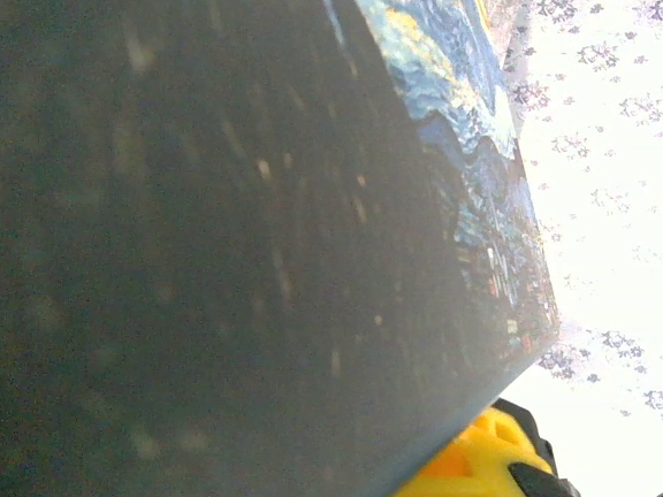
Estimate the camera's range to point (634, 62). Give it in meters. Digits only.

0.562

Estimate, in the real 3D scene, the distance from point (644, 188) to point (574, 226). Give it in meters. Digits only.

0.089

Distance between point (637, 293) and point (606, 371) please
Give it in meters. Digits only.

0.109

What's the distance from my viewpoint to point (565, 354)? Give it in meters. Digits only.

0.615

